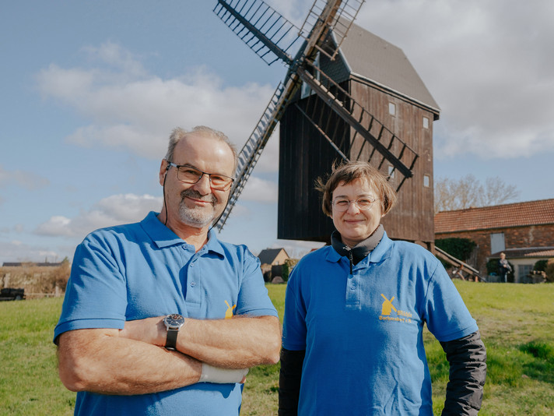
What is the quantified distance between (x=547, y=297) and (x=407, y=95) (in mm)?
9582

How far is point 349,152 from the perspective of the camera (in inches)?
619

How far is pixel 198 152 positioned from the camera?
252 cm

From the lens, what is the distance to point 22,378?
22.2 ft

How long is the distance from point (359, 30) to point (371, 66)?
291cm

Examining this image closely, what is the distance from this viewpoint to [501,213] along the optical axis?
110ft

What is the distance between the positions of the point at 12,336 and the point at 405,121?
15606 millimetres

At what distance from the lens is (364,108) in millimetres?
16038

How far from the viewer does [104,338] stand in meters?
1.96

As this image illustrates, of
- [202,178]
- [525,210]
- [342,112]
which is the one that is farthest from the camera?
[525,210]

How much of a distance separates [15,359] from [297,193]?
1203cm

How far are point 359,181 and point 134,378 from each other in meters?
1.65

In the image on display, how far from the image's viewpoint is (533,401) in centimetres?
554

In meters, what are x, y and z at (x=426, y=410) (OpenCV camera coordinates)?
(0.82, 1.11, 2.34)

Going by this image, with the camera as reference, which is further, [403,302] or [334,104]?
[334,104]

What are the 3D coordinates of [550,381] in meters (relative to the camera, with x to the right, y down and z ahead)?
(4.08, 2.58, 6.34)

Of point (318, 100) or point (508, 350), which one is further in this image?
point (318, 100)

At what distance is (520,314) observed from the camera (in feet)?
39.7

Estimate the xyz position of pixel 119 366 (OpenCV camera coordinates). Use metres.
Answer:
(-0.71, 0.71, 1.92)

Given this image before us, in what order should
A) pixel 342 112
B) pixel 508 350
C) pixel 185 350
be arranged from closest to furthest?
pixel 185 350
pixel 508 350
pixel 342 112

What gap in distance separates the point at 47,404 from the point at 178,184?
16.1 feet

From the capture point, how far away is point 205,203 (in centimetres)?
251
